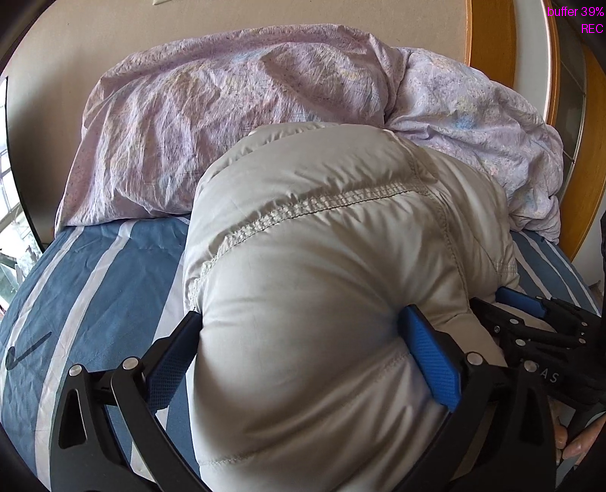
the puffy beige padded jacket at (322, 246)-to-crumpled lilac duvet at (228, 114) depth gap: 13.6 cm.
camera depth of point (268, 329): 9.0 cm.
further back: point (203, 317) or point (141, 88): Point (141, 88).
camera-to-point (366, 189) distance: 11.7 cm.
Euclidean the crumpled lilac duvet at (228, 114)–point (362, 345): 27.7 cm.
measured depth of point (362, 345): 9.8 cm.
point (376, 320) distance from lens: 10.4 cm.
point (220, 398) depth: 8.0 cm.
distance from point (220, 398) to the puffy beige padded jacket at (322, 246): 8.3 cm.
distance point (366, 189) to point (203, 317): 10.7 cm.
